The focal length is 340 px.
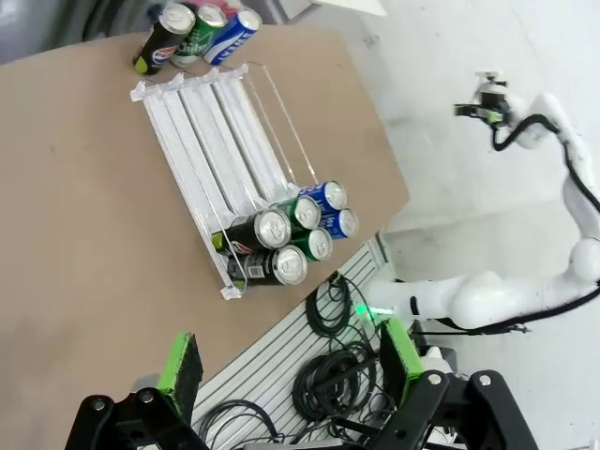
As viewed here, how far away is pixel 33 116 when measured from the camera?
36.6 cm

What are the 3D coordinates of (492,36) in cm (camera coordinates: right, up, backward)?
(100.5, 99.8, -135.7)

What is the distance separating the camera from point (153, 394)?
0.093 metres

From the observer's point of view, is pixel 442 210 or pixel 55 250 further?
pixel 442 210

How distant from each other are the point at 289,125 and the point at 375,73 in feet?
4.789

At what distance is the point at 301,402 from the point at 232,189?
555mm

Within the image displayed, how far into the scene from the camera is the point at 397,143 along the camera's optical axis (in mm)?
2001

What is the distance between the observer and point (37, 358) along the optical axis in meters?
0.336

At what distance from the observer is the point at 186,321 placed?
499mm

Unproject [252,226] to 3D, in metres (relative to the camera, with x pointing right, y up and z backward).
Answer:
(-0.060, 0.003, -0.445)

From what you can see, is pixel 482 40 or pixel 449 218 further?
pixel 449 218

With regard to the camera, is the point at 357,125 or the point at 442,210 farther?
the point at 442,210

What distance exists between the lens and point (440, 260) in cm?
208.7

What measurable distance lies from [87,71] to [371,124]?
75.6 cm

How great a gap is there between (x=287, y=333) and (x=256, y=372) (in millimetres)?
128

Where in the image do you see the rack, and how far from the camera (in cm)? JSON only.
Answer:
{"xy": [201, 131], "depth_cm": 55.4}

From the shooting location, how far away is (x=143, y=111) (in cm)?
49.3

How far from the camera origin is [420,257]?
2177 mm
